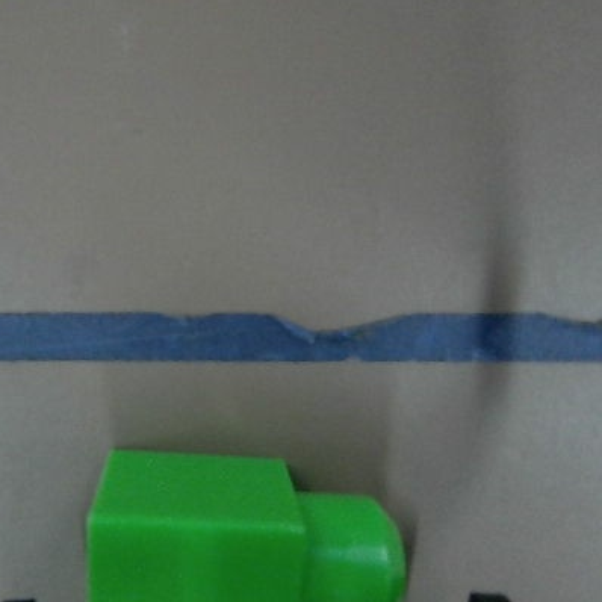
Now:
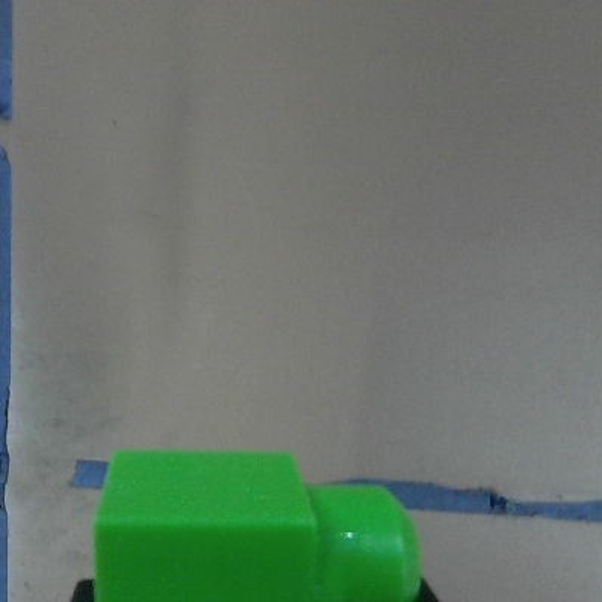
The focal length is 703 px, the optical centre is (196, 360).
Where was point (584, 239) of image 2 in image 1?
out of view
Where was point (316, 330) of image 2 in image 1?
[331, 40]
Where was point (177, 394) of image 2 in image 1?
[86, 180]
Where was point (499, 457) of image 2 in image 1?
out of view
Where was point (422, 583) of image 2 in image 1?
on the gripper
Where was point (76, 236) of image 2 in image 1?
out of view
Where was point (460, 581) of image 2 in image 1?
[585, 479]
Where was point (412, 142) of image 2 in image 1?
out of view
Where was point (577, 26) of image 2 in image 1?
out of view
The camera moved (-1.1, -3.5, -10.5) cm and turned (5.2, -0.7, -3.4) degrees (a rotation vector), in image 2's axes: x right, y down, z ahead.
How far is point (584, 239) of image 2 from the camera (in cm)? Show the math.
Same point in image 1: out of view, so can't triangulate
Estimated depth ≈ 23.2 cm
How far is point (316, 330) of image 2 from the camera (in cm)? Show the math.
Same point in image 1: (331, 40)
Lens distortion: small
With the camera's turn undone = (331, 40) rotated by (-5.2, 0.7, 3.4) degrees = (351, 122)
Parallax in y = 122 - 330 = -208 px
Pixels from centre = 122 - 360 = -238 px
Depth = (focal length × move down - pixels from centre × move ahead) / parallax = (703 × (-3.5) - (-238) × (-10.5)) / (-208) = (-2460.5 - 2499) / (-208) = -4959.5 / (-208) = 23.8 cm
